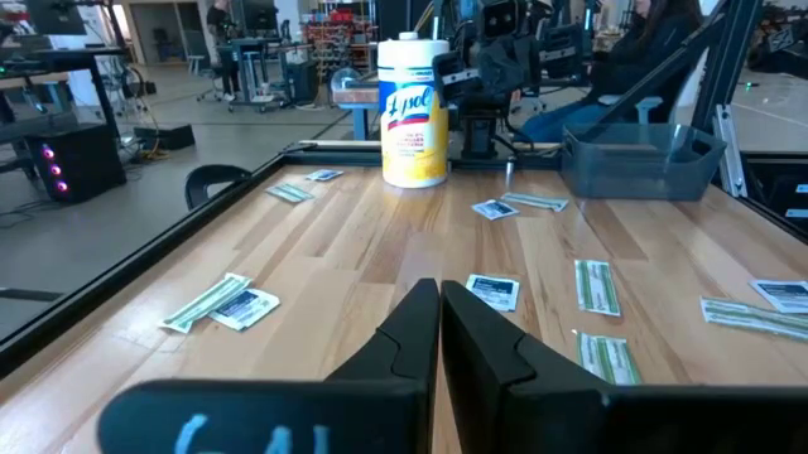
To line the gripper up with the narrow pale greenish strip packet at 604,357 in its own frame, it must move 14 cm down.
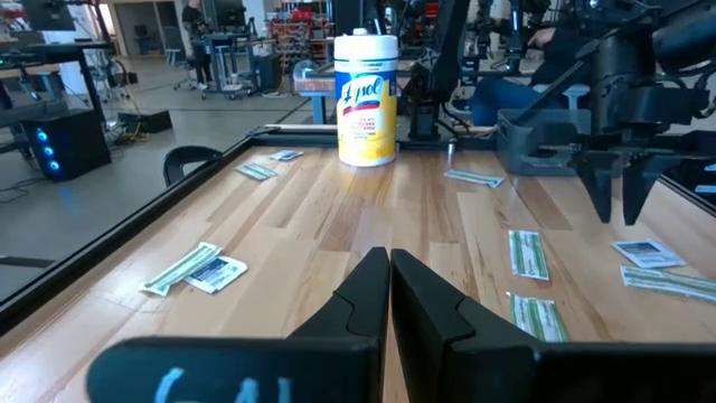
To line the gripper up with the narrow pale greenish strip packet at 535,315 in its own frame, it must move 14 cm down.
